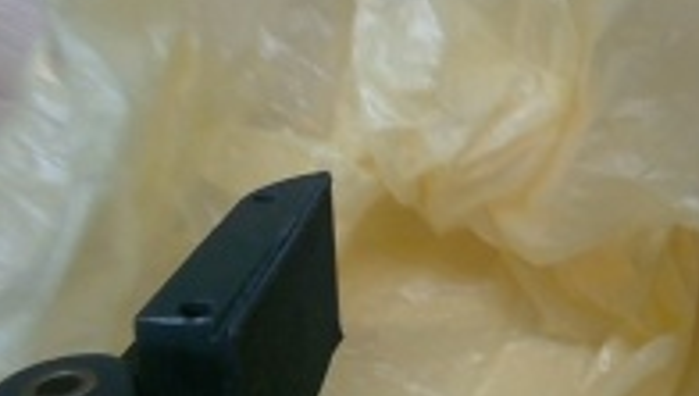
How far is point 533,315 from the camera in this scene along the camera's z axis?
170mm

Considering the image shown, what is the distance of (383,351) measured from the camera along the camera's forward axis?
174 millimetres

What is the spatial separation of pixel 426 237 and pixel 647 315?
52 mm

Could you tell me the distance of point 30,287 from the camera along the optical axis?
20.3 centimetres

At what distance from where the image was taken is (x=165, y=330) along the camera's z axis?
7.0cm

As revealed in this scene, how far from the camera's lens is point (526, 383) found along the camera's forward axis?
0.165 metres

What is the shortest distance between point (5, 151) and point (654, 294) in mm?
167

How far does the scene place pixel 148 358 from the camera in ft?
0.233

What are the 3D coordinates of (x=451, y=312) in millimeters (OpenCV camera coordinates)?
(23, 26, 175)

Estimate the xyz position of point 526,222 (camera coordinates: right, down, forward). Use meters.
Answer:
(0.035, 0.005, 0.149)

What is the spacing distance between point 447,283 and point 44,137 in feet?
0.375

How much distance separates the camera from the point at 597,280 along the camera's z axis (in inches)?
6.32

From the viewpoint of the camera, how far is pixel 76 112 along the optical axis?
0.212 meters

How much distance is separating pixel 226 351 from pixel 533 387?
0.111 meters
